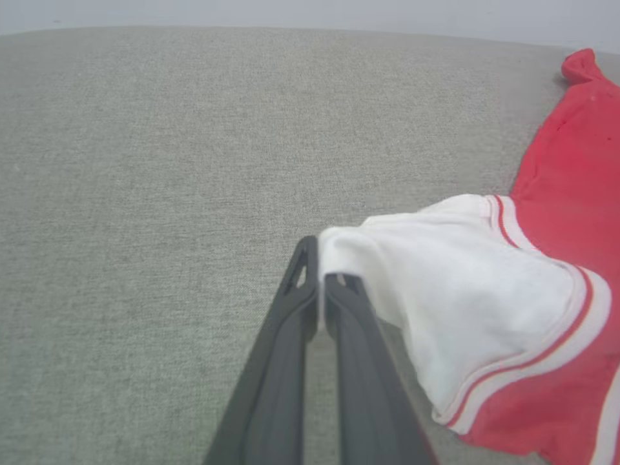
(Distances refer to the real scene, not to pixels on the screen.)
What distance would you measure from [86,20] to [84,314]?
0.612m

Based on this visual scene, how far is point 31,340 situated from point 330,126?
0.215 metres

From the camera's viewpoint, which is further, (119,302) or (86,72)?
(86,72)

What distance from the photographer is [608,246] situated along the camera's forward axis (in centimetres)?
18.1

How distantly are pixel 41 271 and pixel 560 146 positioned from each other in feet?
1.184

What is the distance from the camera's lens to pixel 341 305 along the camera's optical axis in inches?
3.01

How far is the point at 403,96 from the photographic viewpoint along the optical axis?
27.0cm

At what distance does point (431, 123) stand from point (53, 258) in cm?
26.6

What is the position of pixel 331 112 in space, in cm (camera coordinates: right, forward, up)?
(1.7, 25.1, 9.7)

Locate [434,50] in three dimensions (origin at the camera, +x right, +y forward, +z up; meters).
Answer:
(0.141, 0.338, 0.207)

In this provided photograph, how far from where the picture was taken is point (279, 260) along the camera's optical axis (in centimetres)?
17.5

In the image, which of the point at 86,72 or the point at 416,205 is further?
the point at 86,72

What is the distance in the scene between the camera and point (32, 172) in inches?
8.09

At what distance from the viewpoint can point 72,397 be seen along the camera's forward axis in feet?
0.455

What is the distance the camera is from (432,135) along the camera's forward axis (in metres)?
0.238

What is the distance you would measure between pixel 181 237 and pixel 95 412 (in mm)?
87

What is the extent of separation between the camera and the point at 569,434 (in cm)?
12.8

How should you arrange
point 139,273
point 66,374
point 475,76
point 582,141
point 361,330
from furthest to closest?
point 475,76
point 582,141
point 139,273
point 66,374
point 361,330

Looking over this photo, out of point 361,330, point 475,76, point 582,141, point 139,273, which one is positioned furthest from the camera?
point 475,76

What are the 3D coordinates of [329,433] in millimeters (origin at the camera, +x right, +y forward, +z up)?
(9, 137, -86)

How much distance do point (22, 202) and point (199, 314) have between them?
13.4cm

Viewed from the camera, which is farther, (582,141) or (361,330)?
(582,141)

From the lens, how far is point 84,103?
9.87 inches
